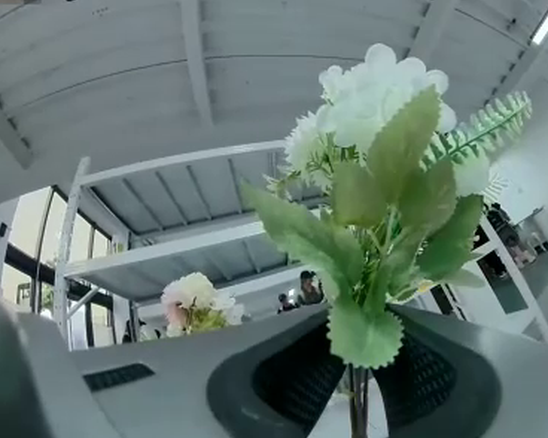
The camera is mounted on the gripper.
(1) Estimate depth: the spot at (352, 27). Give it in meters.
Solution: around 1.39 m
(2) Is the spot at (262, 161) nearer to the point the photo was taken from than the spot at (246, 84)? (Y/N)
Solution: Y
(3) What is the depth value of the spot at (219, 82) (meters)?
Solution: around 1.76 m
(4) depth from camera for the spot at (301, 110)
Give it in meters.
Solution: around 2.14 m
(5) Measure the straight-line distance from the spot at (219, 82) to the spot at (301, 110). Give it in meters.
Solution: around 0.84 m
